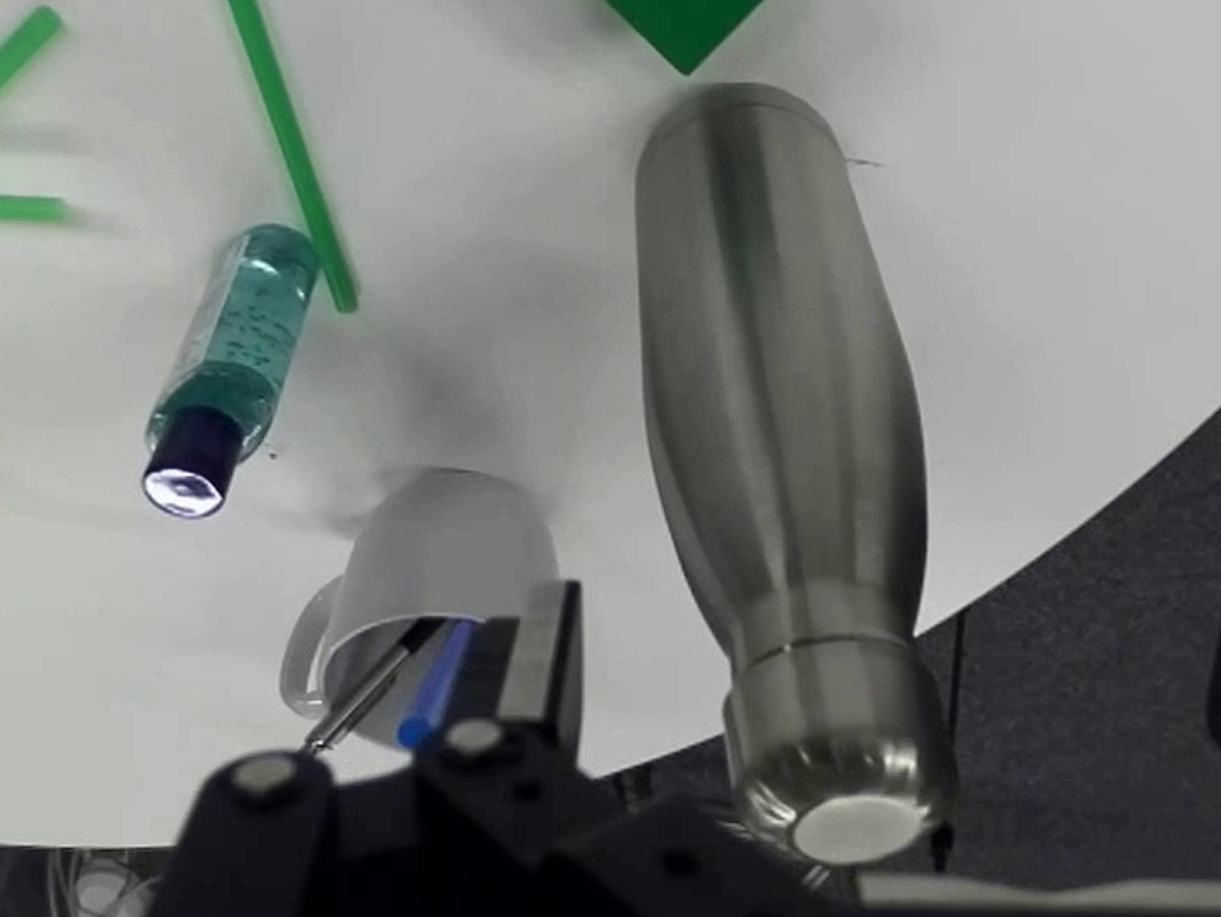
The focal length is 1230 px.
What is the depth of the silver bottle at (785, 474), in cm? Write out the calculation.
True size ~ 6.0 cm
Edge pixels: (658, 493), (924, 455)
Apparent size = sqrt((924 - 658)**2 + (493 - 455)**2) = 269 px
Distance = focal length * true size / apparent size = 1230 * 6.0 / 269 = 27.4 cm
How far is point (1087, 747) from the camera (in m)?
2.065
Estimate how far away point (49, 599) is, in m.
0.585
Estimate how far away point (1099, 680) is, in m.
1.917
